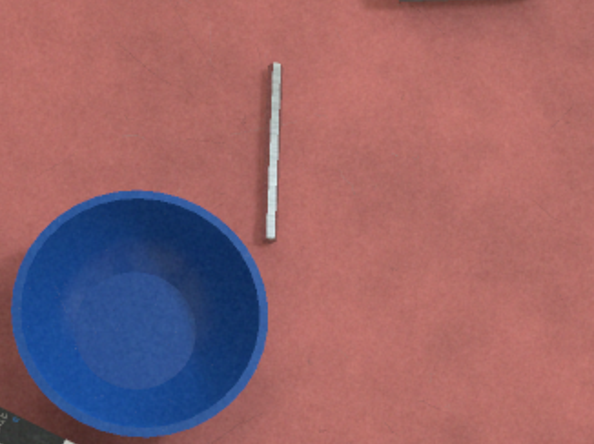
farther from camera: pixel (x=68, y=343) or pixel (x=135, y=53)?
pixel (x=135, y=53)
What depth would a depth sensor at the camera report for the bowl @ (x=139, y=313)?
12.9 inches
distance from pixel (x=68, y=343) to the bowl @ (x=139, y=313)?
1.1 inches
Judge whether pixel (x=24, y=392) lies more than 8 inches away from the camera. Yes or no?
yes
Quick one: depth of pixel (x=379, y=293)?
14.1 inches
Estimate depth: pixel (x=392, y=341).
13.9 inches
